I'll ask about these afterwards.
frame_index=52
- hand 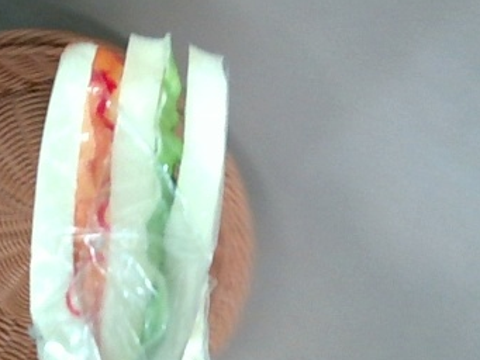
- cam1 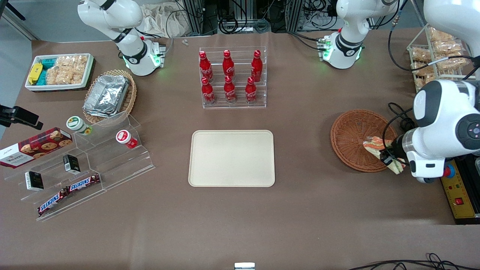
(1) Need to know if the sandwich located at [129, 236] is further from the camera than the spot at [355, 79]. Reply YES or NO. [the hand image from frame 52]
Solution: NO
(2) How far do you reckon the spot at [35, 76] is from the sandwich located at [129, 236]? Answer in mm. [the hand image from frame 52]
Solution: approximately 290 mm
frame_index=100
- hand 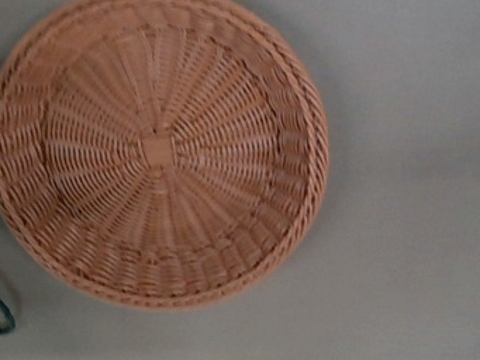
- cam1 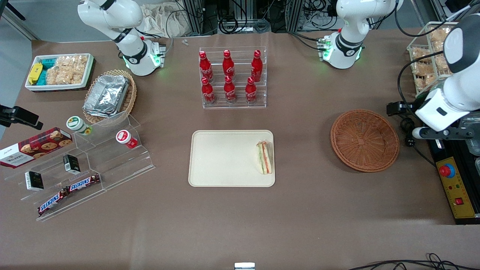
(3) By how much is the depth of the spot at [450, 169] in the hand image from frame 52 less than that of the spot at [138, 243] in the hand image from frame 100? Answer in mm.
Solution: 131 mm
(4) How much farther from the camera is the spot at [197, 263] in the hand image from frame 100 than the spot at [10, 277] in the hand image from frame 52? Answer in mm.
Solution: 84 mm
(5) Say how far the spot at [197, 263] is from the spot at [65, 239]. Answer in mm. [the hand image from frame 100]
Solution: approximately 127 mm
